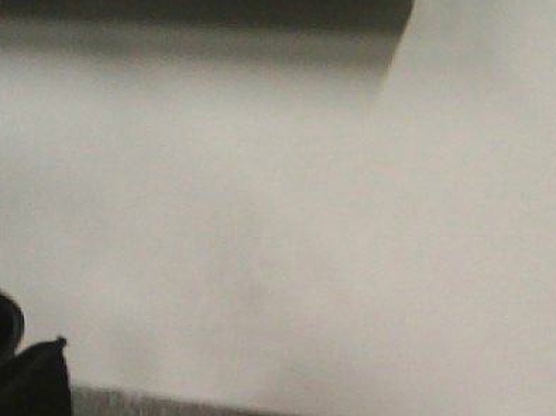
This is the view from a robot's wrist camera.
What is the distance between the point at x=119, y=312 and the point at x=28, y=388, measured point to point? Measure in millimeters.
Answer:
481 mm
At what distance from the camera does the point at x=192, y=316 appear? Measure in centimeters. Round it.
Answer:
55 cm
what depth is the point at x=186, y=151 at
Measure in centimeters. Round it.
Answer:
52 cm
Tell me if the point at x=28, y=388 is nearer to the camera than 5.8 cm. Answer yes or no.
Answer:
no
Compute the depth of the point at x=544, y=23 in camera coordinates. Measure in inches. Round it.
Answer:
17 in
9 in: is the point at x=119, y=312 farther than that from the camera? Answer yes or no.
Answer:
yes
